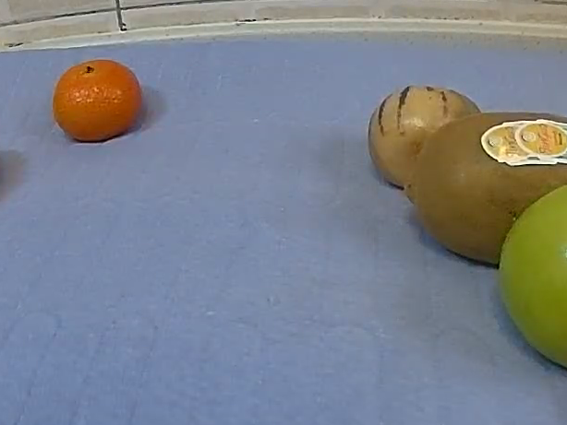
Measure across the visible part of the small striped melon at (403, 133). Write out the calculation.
Actual span: about 3.9 cm
Endpoints: (375, 166), (444, 88)
Span in pixels = sqrt((444 - 375)^2 + (166 - 88)^2) = 104 px
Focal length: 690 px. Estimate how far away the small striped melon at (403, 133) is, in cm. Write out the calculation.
Distance = focal length * actual span / span in pixels = 690 * 3.9 / 104 = 25.9 cm
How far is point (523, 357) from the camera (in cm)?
18.8
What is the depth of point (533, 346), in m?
0.185
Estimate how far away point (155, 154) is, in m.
0.281
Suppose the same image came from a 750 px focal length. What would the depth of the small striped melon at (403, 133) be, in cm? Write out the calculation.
Distance = focal length * actual span / span in pixels = 750 * 3.9 / 104 = 28.1 cm
